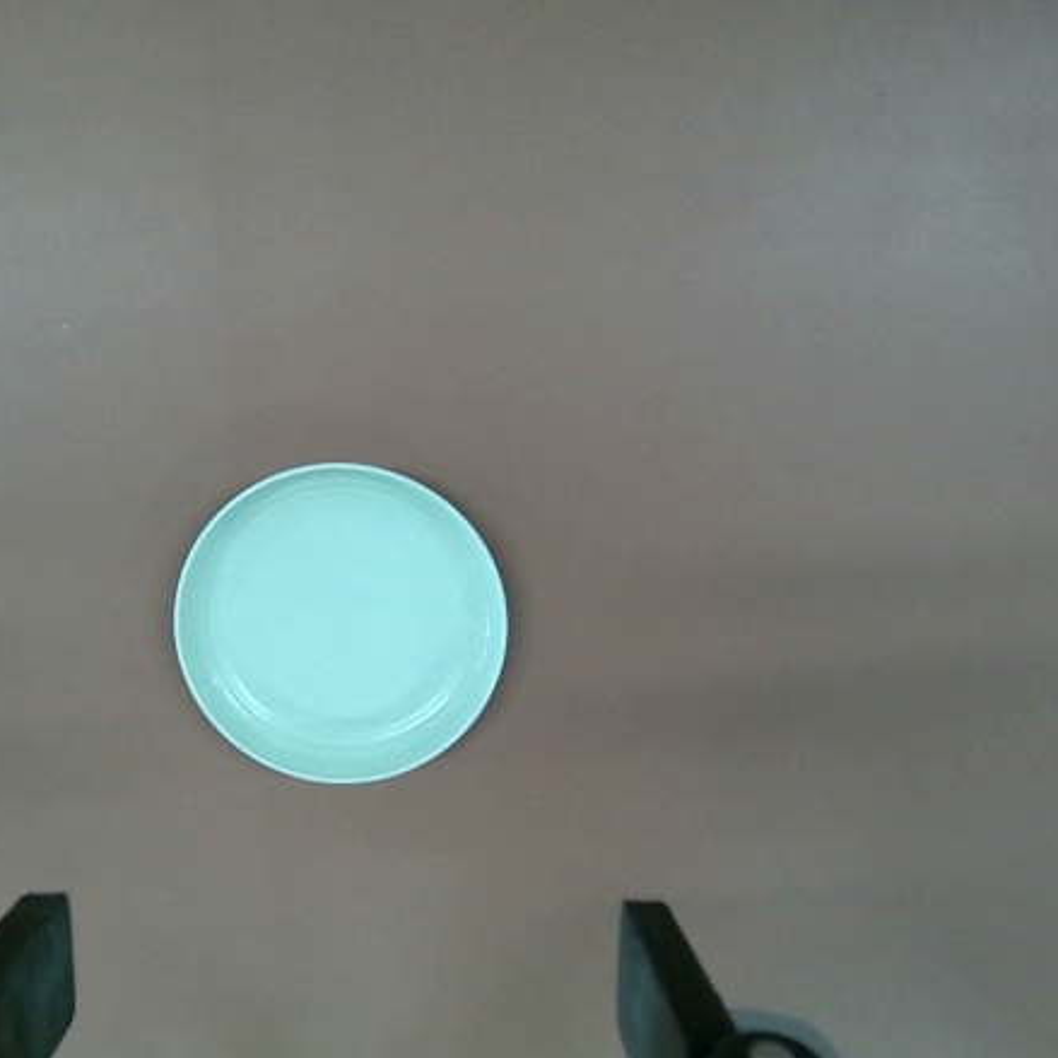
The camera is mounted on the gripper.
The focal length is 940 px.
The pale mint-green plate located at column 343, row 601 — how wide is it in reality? 19.9 cm
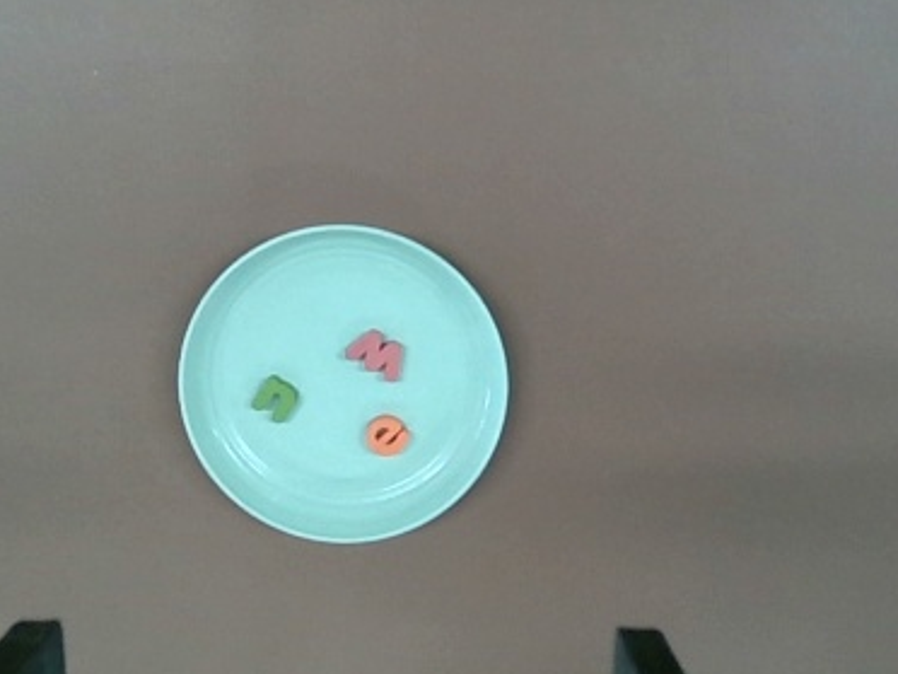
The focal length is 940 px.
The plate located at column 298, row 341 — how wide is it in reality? 19.9 cm
